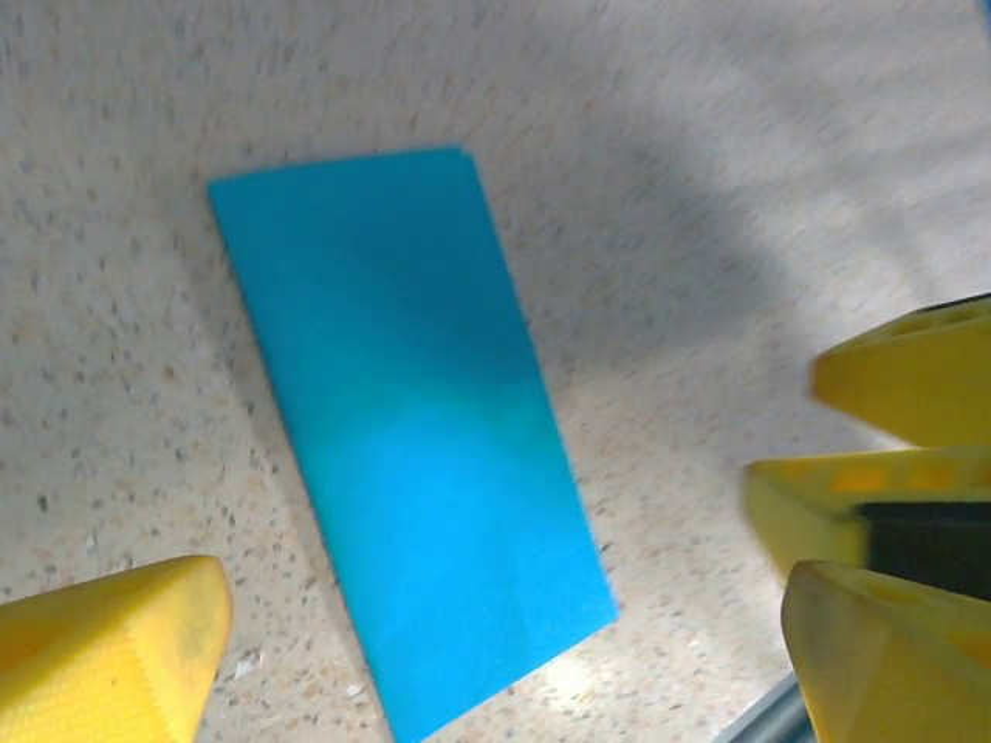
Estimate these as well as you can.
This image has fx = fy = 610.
Question: How much reach is still needed along the approach axis to get level with the paper at x=411, y=449 (millimetres)? Reply in plain English.
Answer: 109 mm ahead.

Question: Right or left: which way to slide the gripper toward the paper at x=411, y=449? Reply in plain English.
Answer: Pretty sure it's left.

